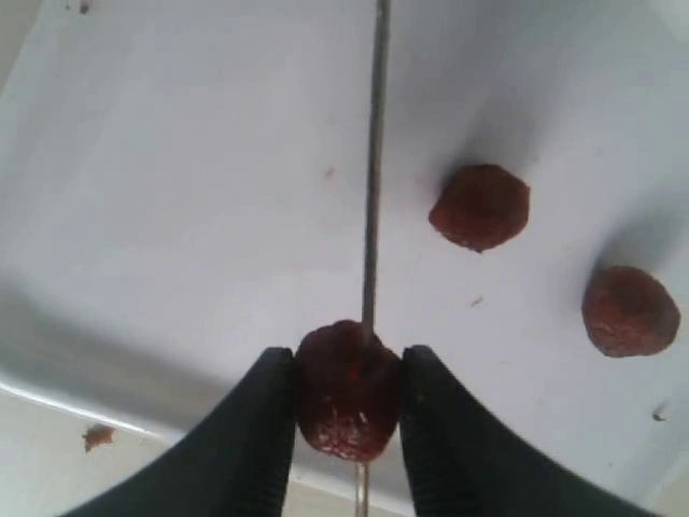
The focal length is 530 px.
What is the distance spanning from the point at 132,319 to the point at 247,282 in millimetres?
33

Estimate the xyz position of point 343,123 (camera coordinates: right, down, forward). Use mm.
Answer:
(0, -31, 143)

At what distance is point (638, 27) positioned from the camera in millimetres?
152

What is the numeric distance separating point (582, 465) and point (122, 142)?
0.20m

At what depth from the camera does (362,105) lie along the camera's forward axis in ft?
0.47

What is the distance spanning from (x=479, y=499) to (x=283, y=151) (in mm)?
101

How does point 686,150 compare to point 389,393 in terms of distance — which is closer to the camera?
point 389,393

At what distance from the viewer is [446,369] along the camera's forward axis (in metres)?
0.10

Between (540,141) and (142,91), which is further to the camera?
(540,141)

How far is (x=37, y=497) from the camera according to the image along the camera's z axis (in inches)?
6.43

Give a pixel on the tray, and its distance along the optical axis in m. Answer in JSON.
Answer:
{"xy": [194, 163], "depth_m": 0.139}

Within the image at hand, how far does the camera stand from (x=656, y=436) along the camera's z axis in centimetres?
21.4

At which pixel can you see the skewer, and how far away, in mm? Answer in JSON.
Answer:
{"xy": [374, 163], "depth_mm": 149}

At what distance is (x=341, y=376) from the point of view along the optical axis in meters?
0.11

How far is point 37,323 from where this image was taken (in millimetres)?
144

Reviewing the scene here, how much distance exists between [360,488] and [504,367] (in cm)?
6.5

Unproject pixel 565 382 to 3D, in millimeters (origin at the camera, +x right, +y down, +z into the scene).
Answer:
(81, 53, 193)

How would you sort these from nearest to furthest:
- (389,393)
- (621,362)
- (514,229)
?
1. (389,393)
2. (514,229)
3. (621,362)

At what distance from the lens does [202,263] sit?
0.15 m
